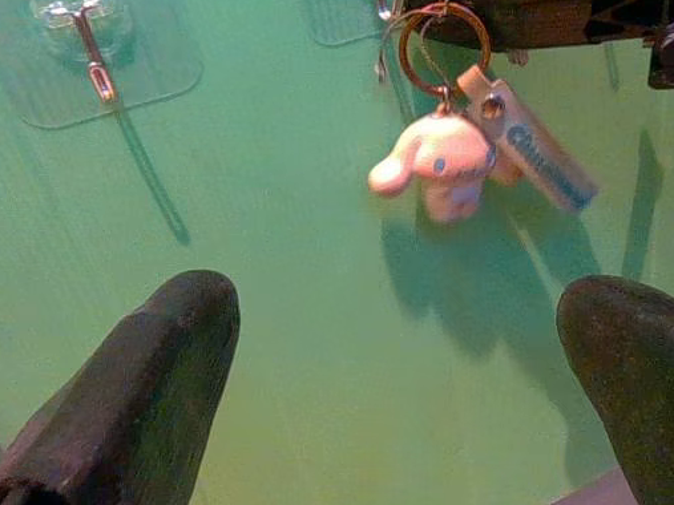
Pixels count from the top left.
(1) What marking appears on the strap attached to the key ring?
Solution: Blue lettering
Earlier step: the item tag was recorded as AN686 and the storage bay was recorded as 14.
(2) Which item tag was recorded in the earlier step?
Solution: The item tag recorded in the earlier step was AN686.
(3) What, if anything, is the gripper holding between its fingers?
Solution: The gripper is not holding anything between its fingers.
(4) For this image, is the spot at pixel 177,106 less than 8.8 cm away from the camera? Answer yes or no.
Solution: no
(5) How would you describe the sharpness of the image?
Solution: The image is somewhat soft and grainy, with fine details appearing blurred.
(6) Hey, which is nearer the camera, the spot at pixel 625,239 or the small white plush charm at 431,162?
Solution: the small white plush charm at 431,162
